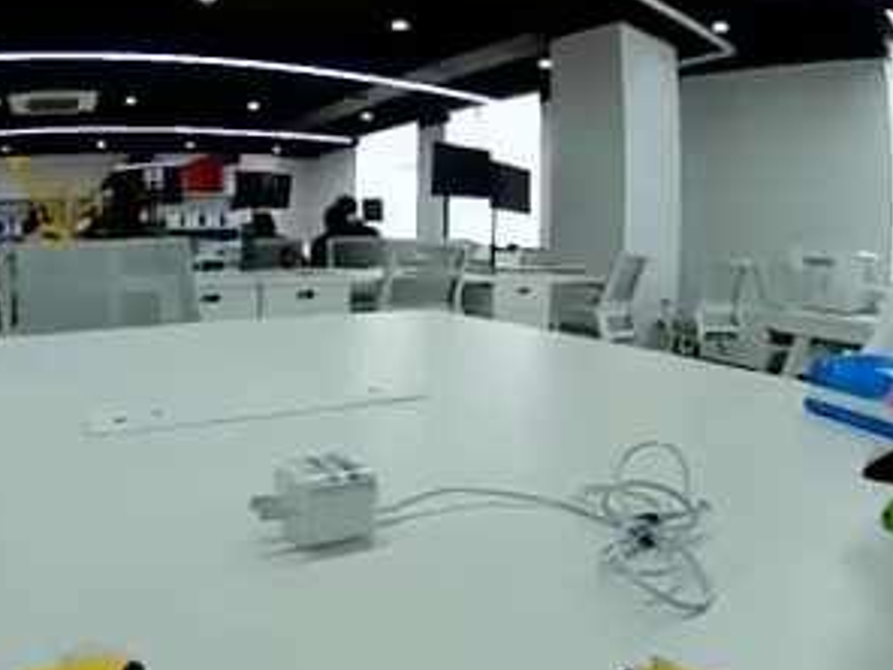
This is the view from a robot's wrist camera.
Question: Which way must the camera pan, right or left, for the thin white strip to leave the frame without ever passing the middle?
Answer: right

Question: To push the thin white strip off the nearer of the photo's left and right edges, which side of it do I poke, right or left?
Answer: right

